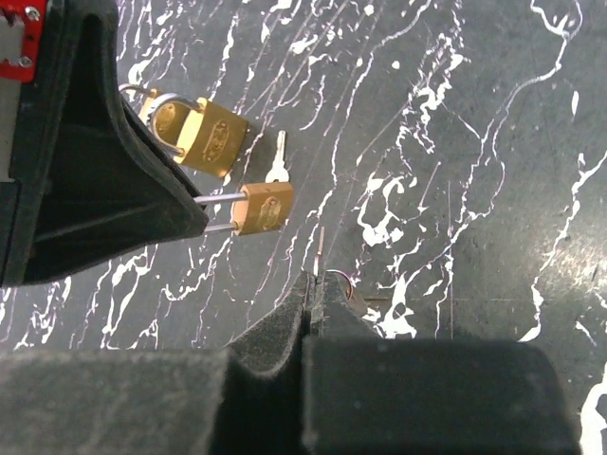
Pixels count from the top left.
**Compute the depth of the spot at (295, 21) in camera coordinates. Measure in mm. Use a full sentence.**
In camera coordinates, the spot at (295, 21) has a depth of 301 mm.

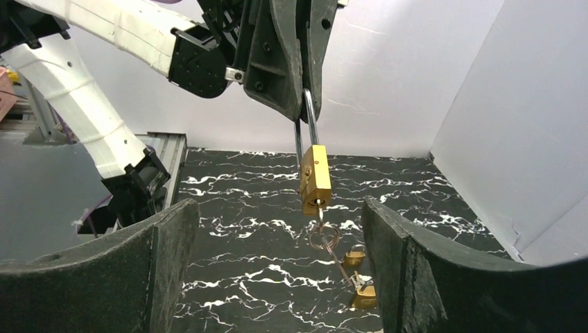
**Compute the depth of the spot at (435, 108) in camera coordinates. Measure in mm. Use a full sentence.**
In camera coordinates, the spot at (435, 108) has a depth of 864 mm.

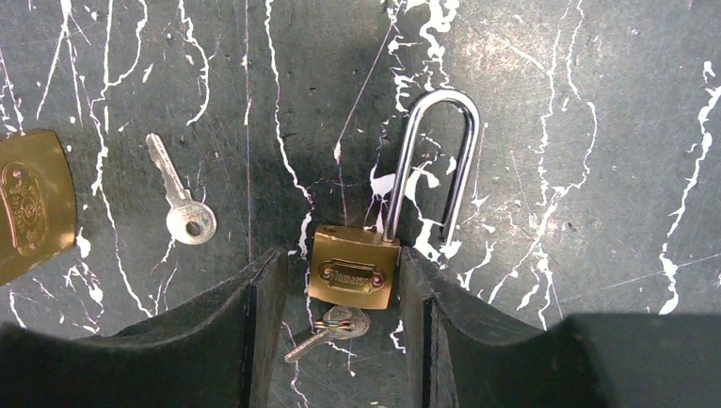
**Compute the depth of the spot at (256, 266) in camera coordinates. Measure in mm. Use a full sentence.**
In camera coordinates, the spot at (256, 266) has a depth of 123 mm.

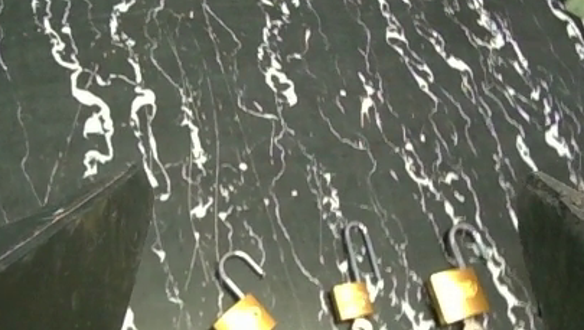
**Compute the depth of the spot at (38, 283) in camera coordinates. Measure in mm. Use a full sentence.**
In camera coordinates, the spot at (38, 283) has a depth of 100 mm.

